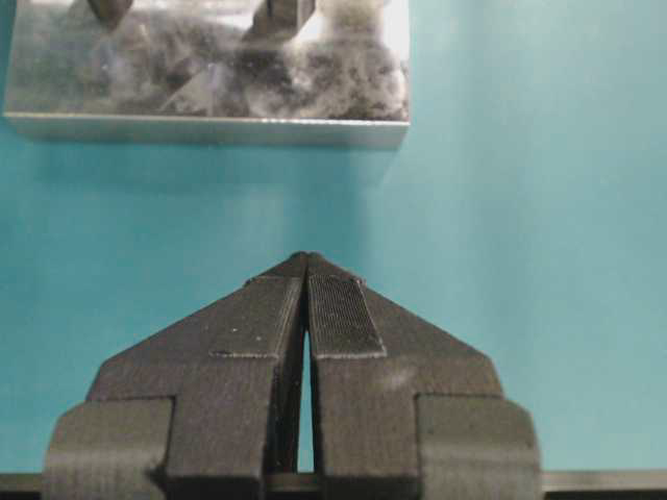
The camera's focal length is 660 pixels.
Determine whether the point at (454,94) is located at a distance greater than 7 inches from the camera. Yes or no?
Yes

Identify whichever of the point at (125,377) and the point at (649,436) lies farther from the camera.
The point at (649,436)

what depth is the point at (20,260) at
9.9 inches

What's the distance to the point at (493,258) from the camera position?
10.0 inches

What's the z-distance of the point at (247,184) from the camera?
10.2 inches

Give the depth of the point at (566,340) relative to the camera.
9.8 inches

